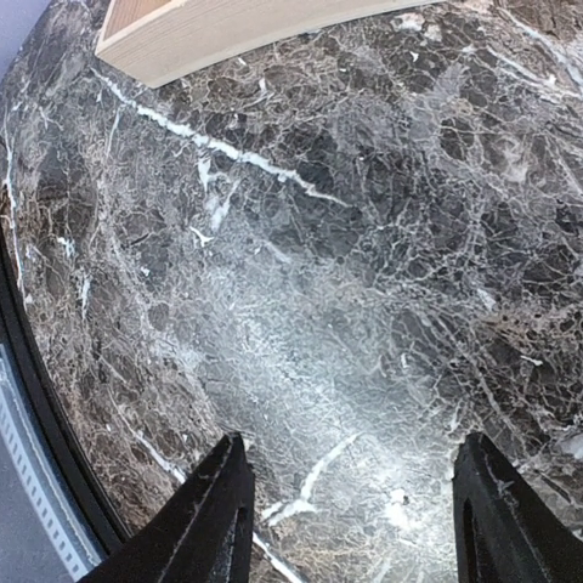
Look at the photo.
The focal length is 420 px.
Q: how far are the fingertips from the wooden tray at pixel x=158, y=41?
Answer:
It measures 224 mm.
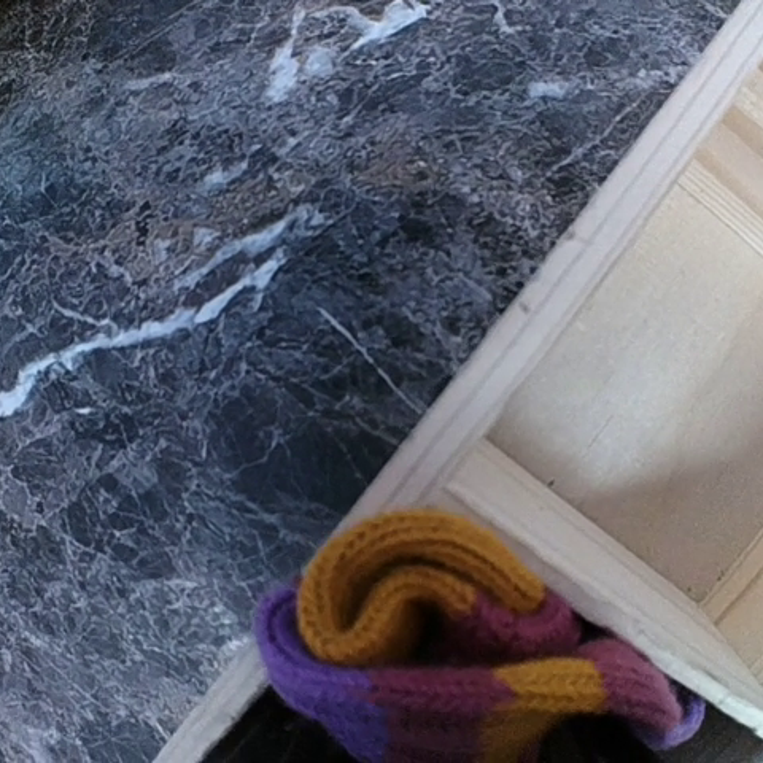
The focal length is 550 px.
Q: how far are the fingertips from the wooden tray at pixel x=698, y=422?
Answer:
It measures 74 mm.
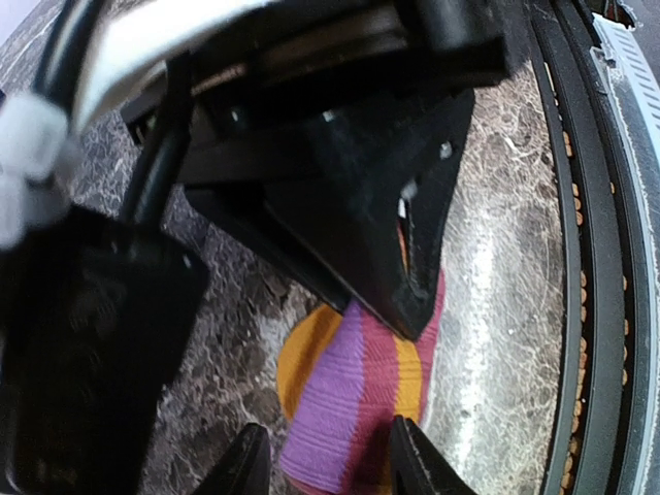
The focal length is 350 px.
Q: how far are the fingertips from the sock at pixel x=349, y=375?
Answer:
It measures 19 mm.
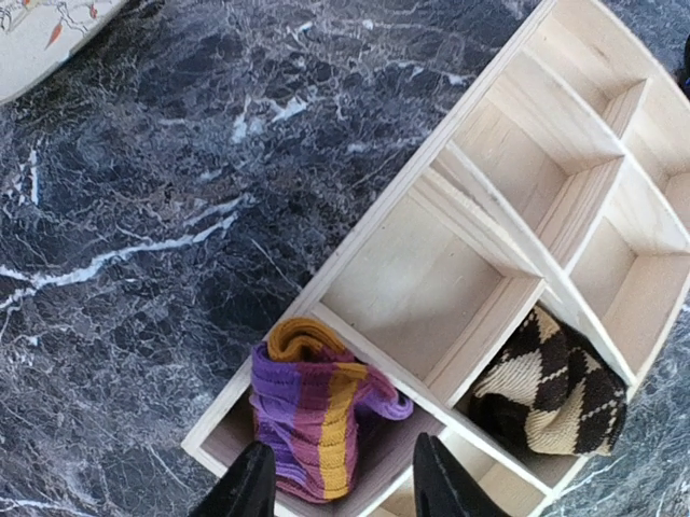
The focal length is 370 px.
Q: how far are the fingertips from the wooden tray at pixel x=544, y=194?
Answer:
It measures 174 mm.
